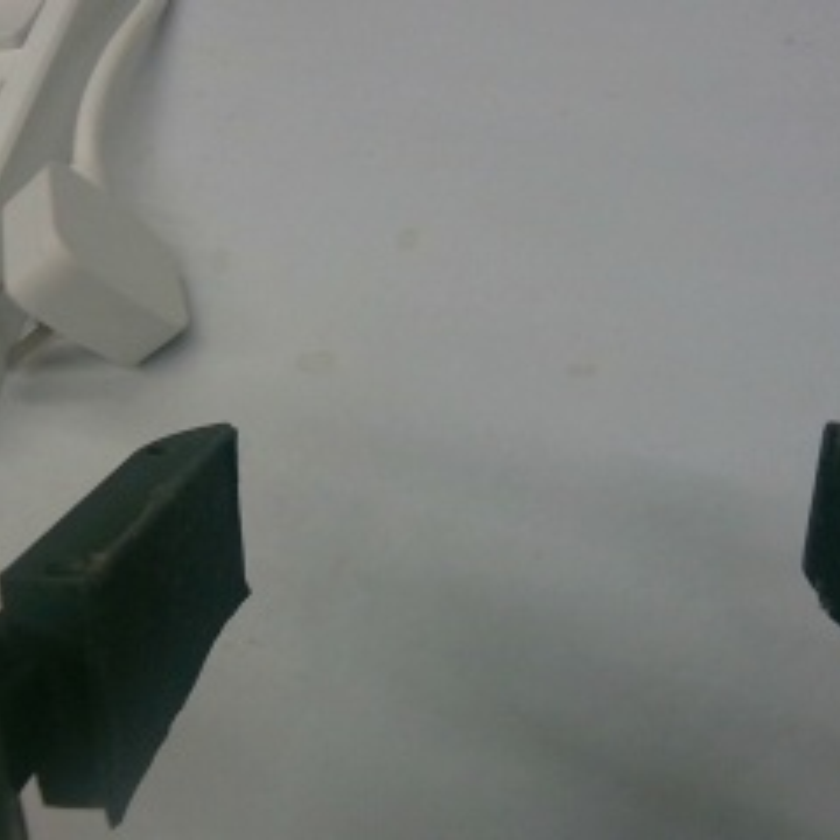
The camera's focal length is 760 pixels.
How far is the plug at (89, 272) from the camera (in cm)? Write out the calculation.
True size ~ 4.3 cm
Edge pixels: (9, 203), (168, 340)
Size in pixels = sqrt((168 - 9)**2 + (340 - 203)**2) = 210 px
Distance = focal length * true size / size in pixels = 760 * 4.3 / 210 = 15.6 cm
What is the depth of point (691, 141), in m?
0.210
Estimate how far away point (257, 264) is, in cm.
19.2
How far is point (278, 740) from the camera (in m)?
0.127
